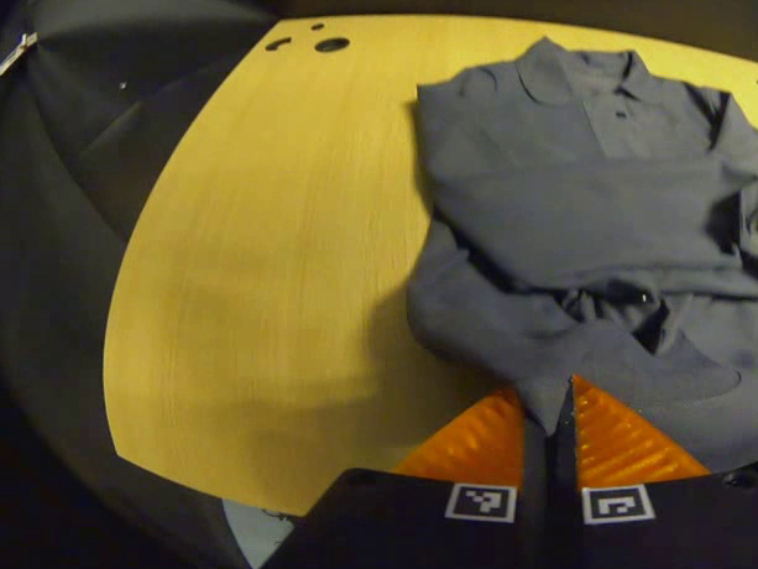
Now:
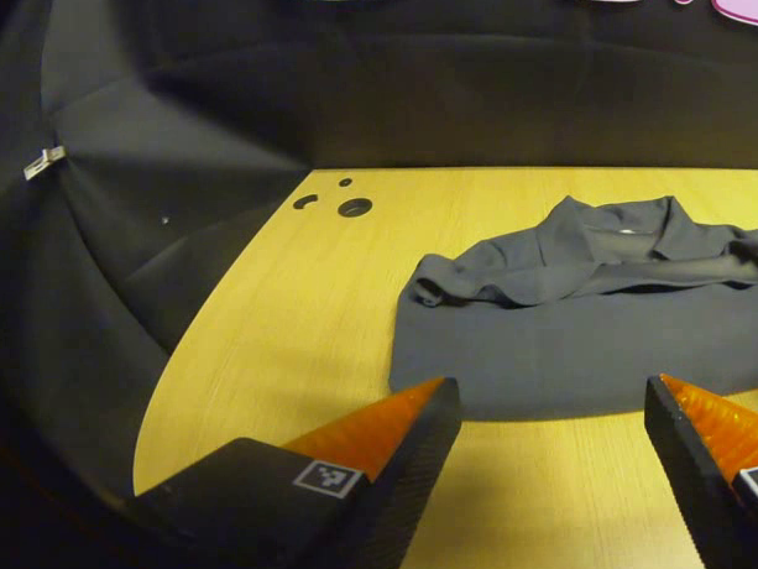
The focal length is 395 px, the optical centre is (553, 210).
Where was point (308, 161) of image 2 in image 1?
[279, 12]
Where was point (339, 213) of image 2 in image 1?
[315, 50]
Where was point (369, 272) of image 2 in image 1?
[352, 103]
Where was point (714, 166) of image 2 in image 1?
[666, 39]
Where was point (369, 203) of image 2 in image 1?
[345, 41]
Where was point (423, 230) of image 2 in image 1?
[404, 62]
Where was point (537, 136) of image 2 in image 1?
out of view
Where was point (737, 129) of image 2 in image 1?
[691, 12]
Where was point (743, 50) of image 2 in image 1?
out of view
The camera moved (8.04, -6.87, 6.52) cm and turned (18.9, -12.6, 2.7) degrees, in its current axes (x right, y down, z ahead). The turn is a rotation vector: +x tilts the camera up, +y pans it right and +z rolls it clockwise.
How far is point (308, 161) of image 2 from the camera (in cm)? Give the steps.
In image 1: (279, 12)
Lens distortion: too large to triangulate
Depth: about 57.0 cm
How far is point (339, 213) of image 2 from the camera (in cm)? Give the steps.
In image 1: (315, 50)
Lens distortion: too large to triangulate
Depth: about 51.8 cm
